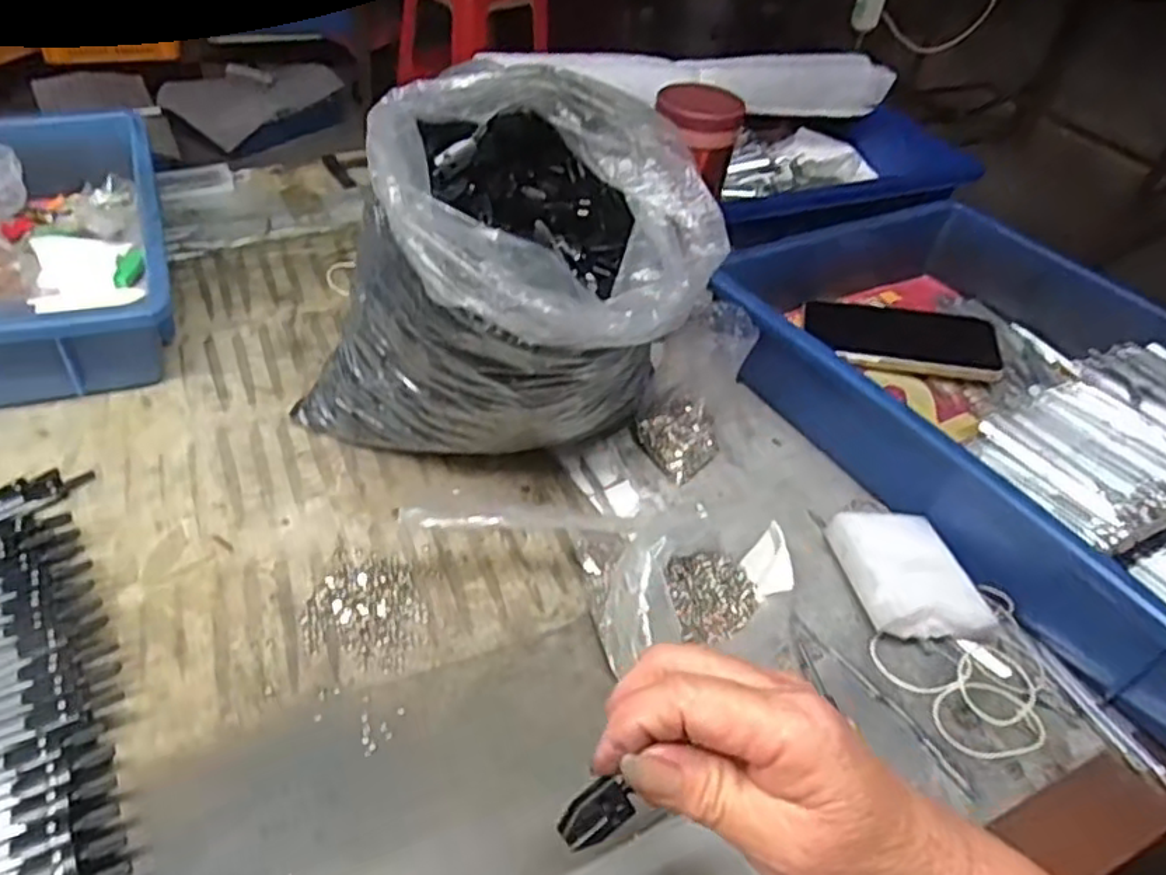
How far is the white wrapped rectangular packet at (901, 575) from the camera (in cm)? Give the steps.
Edges: (827, 524), (998, 626)
Real size ≈ 11.7 cm
Apparent size = √((998 - 827)² + (626 - 524)²) = 199 px
Focal length ≈ 790 px
Depth = focal length × real size / apparent size = 790 × 11.7 / 199 = 46.4 cm
